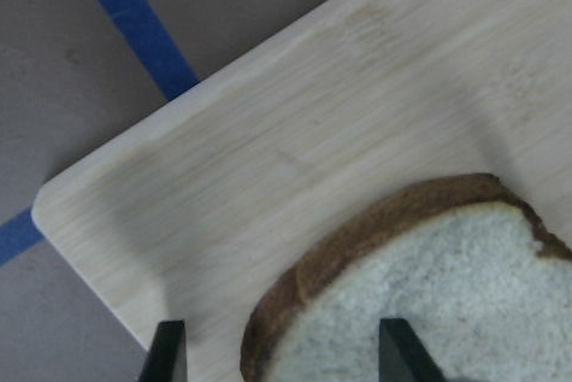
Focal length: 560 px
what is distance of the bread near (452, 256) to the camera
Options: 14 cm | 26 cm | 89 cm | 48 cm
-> 14 cm
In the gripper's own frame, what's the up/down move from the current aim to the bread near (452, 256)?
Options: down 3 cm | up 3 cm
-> up 3 cm
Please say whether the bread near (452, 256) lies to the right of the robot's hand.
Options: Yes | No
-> Yes
